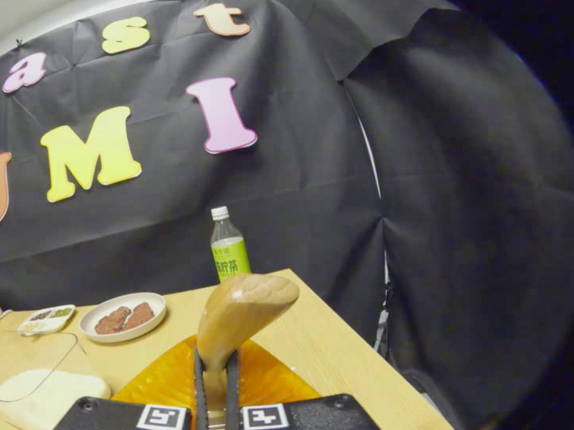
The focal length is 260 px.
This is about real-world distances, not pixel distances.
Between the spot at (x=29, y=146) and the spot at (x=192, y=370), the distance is 97 centimetres.
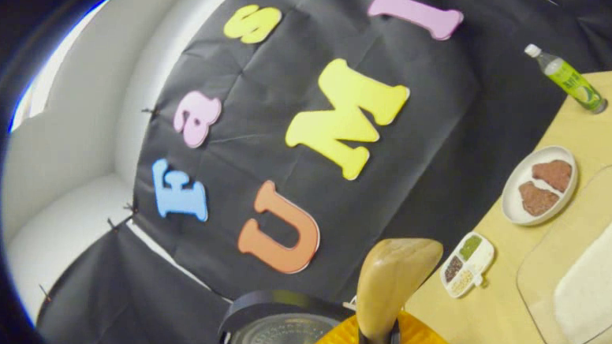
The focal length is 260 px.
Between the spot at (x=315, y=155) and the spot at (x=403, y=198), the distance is 32 centimetres.
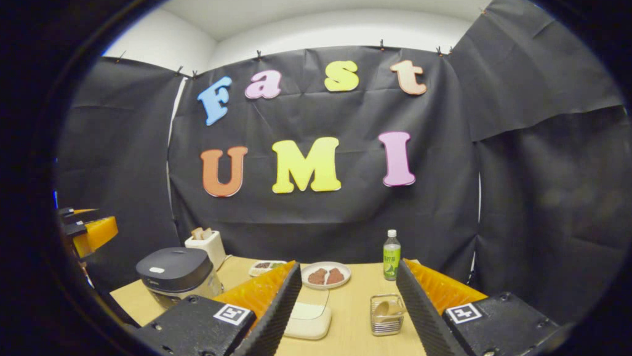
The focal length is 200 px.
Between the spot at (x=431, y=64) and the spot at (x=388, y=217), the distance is 109 centimetres.
